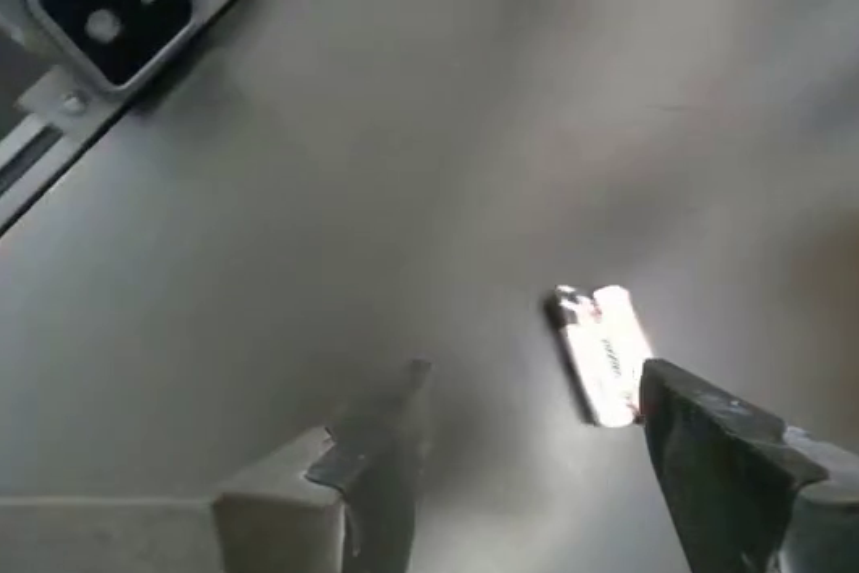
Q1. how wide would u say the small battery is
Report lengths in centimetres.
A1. around 3.0cm

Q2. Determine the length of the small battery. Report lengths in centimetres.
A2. around 5.1cm

